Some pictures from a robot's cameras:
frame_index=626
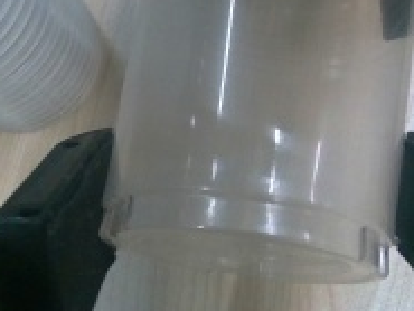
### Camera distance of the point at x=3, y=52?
I'd estimate 149 millimeters.

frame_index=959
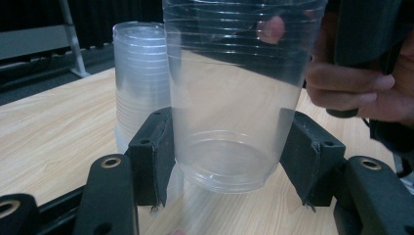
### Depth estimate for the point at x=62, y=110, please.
369 millimeters.

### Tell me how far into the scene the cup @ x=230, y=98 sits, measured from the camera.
The depth is 73 millimeters.

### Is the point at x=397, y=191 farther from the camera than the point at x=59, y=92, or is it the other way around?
Farther: the point at x=59, y=92

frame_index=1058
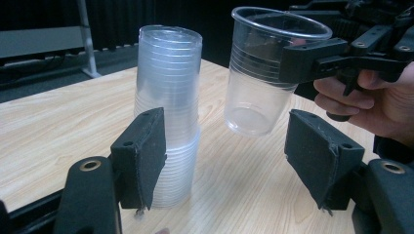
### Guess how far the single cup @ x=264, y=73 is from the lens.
It's roughly 147 millimeters from the lens.

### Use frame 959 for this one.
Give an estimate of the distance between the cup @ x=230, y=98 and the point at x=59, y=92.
I'd say 454 millimeters.

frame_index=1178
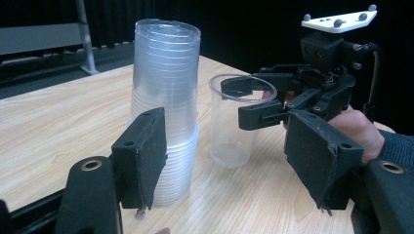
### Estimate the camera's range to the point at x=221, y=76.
Roughly 250 millimeters from the viewpoint.

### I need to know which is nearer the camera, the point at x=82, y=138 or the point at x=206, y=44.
The closer one is the point at x=82, y=138.

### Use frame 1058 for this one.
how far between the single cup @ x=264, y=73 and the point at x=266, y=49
Around 17 millimeters, point to point.

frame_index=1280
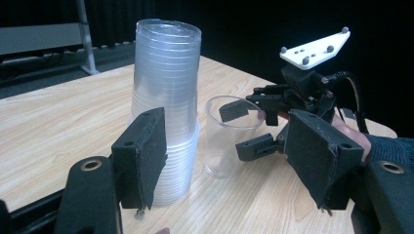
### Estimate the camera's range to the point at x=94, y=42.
2150 millimeters.

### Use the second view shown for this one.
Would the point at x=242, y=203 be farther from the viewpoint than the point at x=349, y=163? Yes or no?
Yes

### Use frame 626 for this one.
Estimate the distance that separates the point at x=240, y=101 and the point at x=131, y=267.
approx 128 millimeters

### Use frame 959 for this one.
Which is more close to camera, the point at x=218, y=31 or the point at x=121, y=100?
Going with the point at x=218, y=31.

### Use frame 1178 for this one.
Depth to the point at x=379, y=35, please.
Depth: 632 millimeters.

